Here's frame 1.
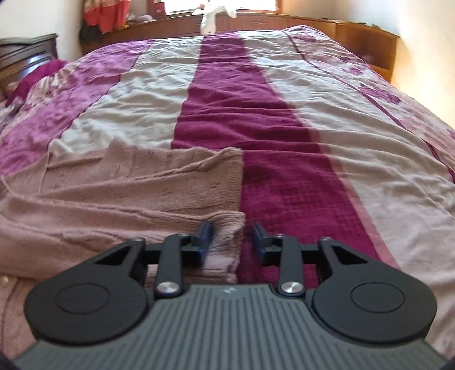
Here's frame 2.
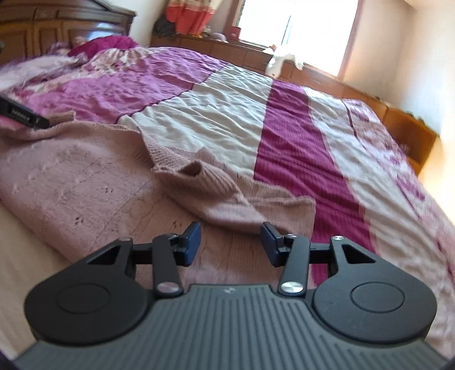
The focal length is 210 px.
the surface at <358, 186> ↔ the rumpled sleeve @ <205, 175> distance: 13 inches
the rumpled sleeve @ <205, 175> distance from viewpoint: 8 inches
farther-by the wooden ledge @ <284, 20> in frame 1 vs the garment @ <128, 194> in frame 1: 59 inches
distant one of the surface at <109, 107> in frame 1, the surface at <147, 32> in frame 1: The surface at <147, 32> in frame 1
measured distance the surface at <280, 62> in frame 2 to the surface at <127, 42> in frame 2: 57 inches
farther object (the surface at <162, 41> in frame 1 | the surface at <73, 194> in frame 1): The surface at <162, 41> in frame 1
